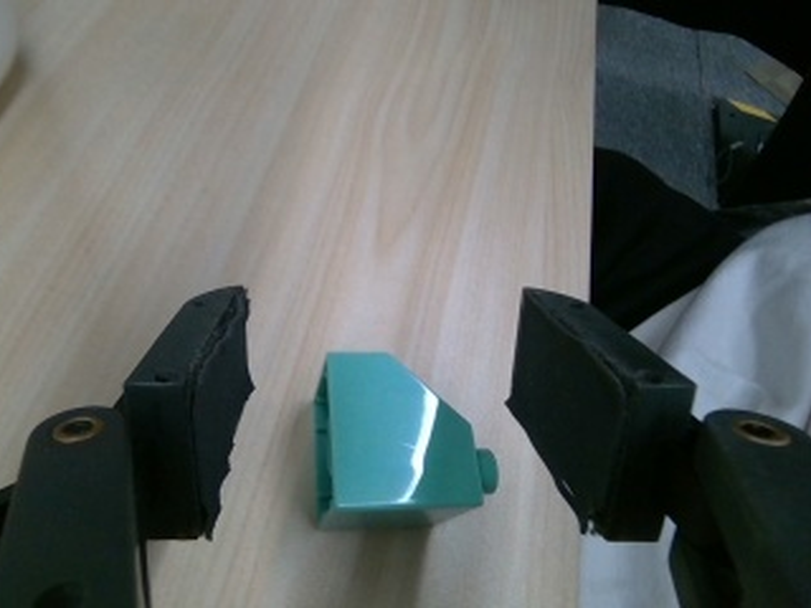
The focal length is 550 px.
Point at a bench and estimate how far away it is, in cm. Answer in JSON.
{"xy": [333, 178], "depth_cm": 17.9}
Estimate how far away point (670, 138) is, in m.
1.177
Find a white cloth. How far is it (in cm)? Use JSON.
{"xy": [774, 292], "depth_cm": 20.8}
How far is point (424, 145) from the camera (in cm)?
19.2
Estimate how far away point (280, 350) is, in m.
0.148
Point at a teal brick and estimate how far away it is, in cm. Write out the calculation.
Pixel: (396, 444)
Edges: (315, 440), (472, 440)
Apparent span = 472 − 315 = 157 px
Real span ≈ 3.2 cm
Distance from the camera = focal length × real span / apparent span = 550 × 3.2 / 157 = 11.2 cm
